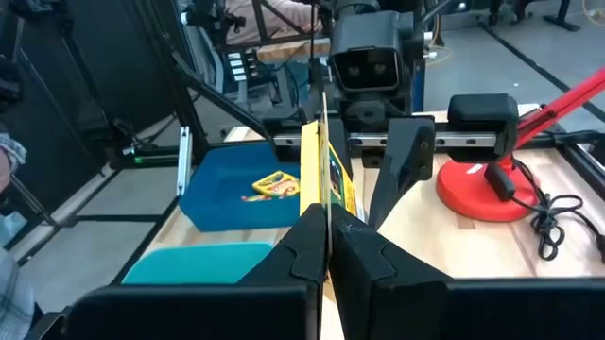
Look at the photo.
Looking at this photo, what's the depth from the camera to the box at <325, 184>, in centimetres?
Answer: 10.8
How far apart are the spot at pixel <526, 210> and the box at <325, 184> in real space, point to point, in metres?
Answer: 0.466
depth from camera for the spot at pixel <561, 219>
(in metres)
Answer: 0.438
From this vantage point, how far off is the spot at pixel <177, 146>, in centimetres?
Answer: 80.2
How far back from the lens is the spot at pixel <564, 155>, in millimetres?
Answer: 544
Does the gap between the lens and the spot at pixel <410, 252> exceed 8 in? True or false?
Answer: True.
